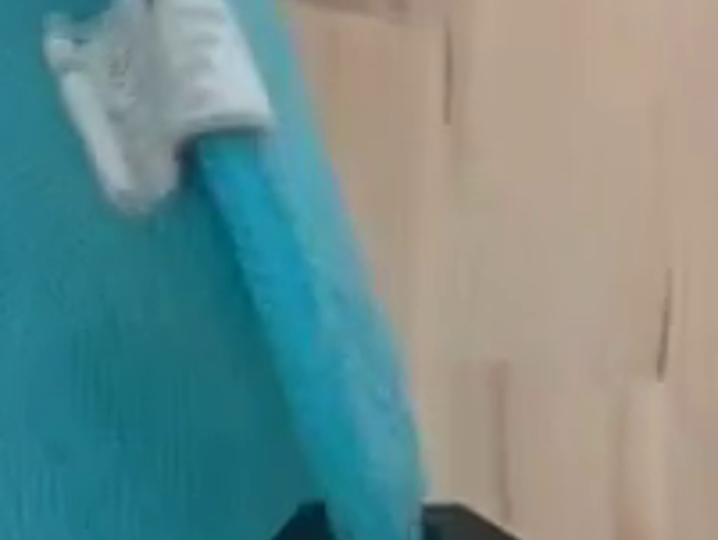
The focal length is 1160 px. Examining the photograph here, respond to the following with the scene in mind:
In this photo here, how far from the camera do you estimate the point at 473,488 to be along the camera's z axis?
0.675ft

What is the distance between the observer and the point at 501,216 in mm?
217

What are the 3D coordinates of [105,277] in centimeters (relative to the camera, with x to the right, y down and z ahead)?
(-3.8, 0.1, 17.2)

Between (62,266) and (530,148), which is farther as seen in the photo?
(530,148)

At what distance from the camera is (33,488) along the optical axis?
0.169m

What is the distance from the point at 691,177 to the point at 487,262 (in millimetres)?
47

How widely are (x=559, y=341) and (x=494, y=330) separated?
13mm

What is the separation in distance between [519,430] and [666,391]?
0.103ft

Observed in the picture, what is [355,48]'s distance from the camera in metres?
0.214

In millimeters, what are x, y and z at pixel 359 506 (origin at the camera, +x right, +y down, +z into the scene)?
(0, 20, 100)

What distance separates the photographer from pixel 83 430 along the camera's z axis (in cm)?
17.0

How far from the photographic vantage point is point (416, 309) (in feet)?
0.684

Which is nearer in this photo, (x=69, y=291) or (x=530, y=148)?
(x=69, y=291)

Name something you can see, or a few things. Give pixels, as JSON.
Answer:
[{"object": "white tag", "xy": [144, 73]}]

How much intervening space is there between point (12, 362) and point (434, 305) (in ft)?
0.250

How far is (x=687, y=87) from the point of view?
23.5 centimetres

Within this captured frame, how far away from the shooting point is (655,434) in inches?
8.63
